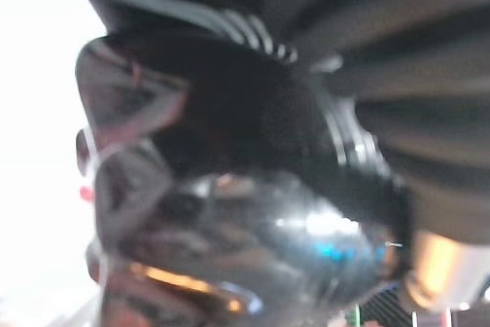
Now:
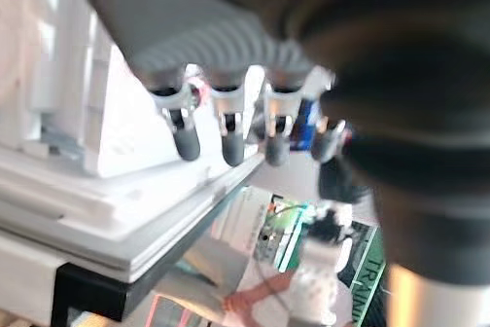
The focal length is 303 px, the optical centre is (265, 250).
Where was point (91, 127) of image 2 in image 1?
out of view
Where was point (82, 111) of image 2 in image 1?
out of view
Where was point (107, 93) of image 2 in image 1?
out of view
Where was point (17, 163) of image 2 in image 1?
out of view
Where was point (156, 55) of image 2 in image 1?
moved
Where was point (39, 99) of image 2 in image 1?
out of view
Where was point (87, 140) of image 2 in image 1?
out of view
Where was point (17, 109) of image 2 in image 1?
out of view
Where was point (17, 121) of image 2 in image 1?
out of view
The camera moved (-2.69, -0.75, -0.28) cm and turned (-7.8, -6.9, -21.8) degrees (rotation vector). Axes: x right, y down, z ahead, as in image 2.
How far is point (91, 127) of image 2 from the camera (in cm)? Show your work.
In image 1: out of view, so can't triangulate
Estimated depth ≈ 20.8 cm
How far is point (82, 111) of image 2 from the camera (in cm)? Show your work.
In image 1: out of view, so can't triangulate
Estimated depth ≈ 20.8 cm
